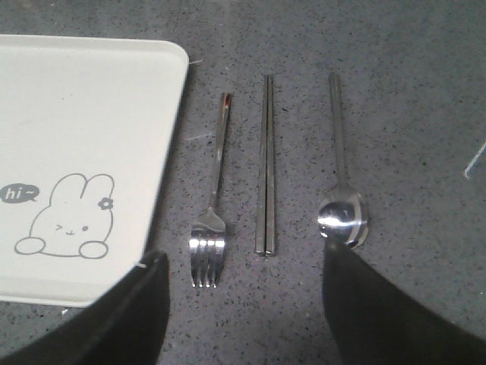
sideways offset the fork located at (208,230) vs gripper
1.1 in left

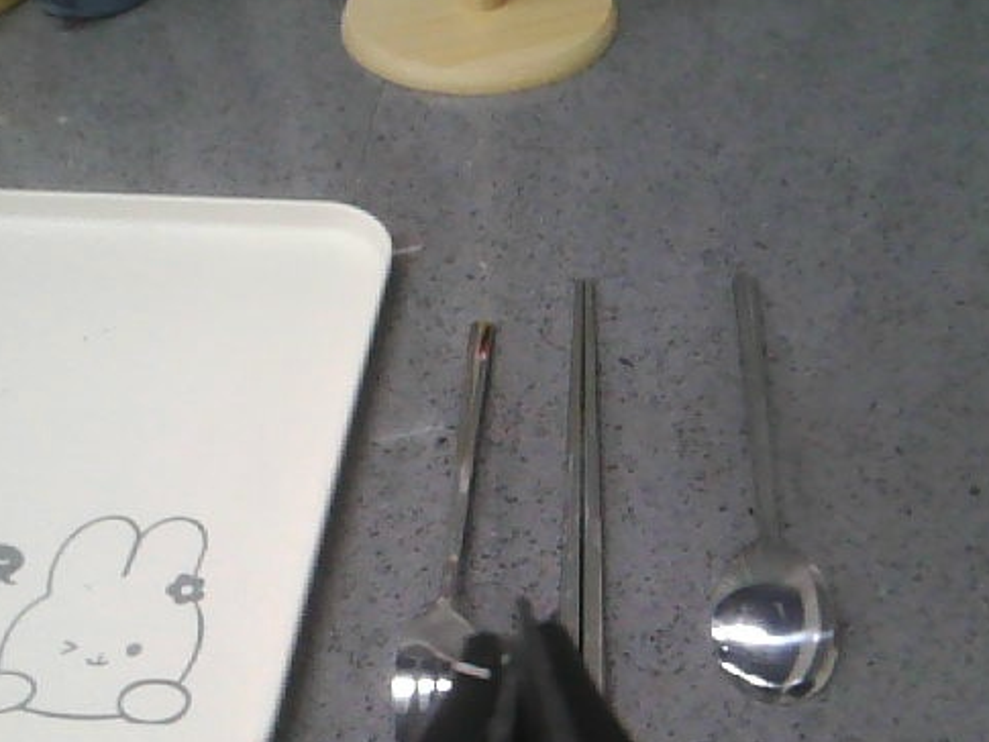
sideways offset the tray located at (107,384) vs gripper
5.9 in left

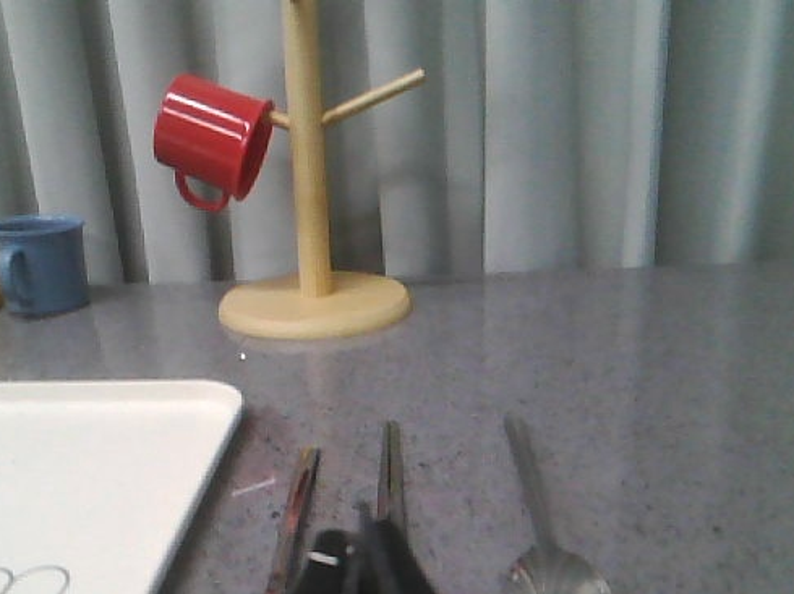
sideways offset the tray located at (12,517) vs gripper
5.9 in left

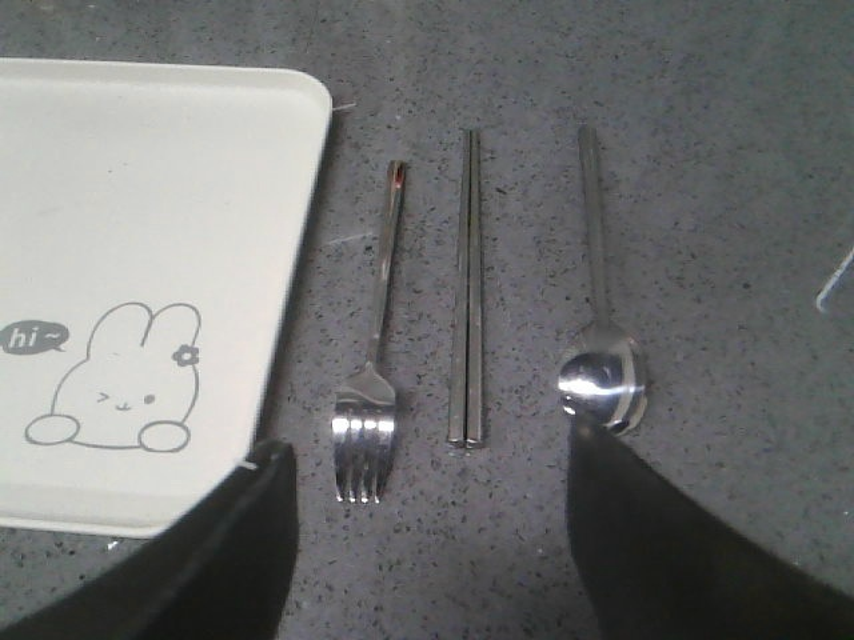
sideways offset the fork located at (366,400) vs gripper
1.1 in left

